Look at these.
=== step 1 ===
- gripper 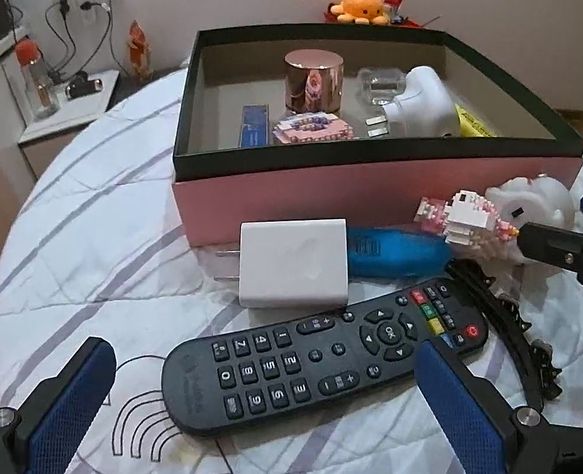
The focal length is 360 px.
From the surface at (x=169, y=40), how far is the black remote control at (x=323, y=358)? Approximately 131.5 centimetres.
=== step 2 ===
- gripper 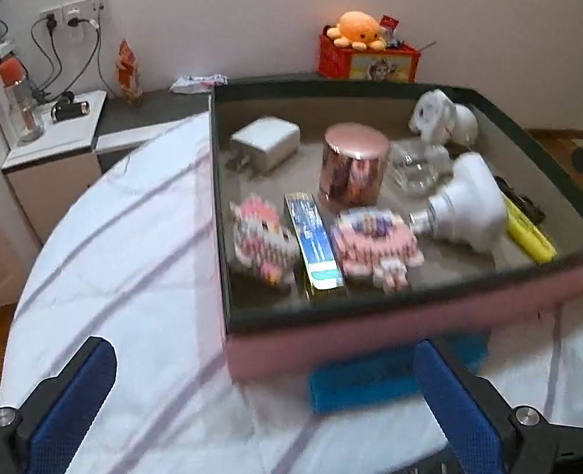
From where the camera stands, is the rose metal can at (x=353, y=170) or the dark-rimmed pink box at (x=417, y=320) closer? The dark-rimmed pink box.
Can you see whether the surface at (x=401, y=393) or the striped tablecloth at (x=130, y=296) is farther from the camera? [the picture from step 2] The striped tablecloth at (x=130, y=296).
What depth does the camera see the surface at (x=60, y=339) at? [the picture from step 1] Approximately 15.0 centimetres.
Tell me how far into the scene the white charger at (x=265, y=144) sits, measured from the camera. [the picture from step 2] Approximately 28.0 centimetres.
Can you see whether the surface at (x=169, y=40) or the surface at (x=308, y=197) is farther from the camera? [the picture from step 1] The surface at (x=169, y=40).
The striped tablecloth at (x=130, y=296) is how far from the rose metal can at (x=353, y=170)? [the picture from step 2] Approximately 16.2 centimetres.
